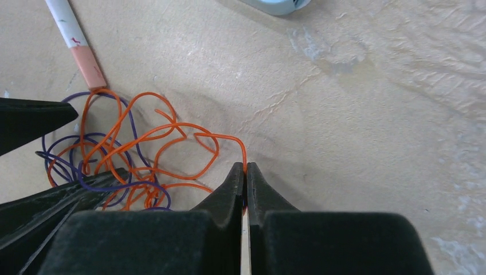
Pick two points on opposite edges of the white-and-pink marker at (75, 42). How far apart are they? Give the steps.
Actual size ≈ 1.2 cm
Edges: (68, 46), (85, 38)
Size in pixels = √((85 − 68)² + (46 − 38)²) = 19 px
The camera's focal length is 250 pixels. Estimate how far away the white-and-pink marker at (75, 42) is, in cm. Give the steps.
Distance from the camera = focal length × actual size / size in pixels = 250 × 1.2 / 19 = 15.8 cm
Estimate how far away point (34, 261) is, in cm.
13.2
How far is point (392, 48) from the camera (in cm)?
13.8
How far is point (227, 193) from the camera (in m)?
0.095
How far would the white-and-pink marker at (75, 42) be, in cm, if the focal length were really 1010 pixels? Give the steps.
Distance from the camera = focal length × actual size / size in pixels = 1010 × 1.2 / 19 = 63.8 cm
